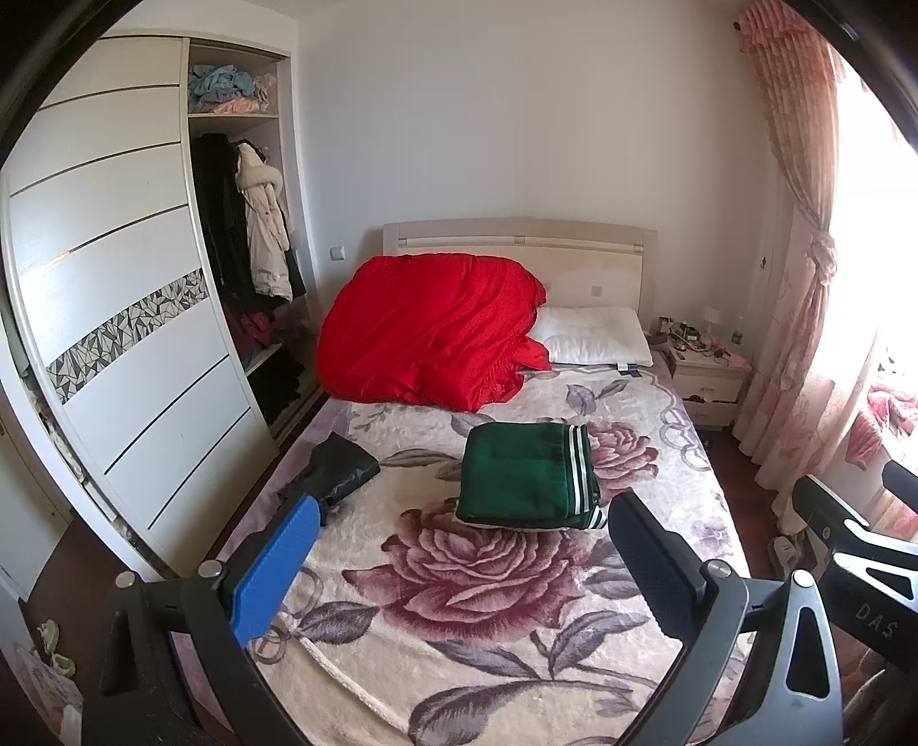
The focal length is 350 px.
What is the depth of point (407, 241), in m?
1.253
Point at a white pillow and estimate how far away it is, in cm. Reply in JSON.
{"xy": [596, 341], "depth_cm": 106.6}
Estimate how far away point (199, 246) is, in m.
0.772
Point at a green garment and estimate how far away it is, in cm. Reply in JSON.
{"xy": [528, 476], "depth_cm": 56.2}
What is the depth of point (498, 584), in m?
0.489
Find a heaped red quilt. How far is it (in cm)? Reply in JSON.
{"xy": [424, 326], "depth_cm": 95.6}
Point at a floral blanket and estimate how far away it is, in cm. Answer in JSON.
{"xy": [459, 580], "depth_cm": 50.0}
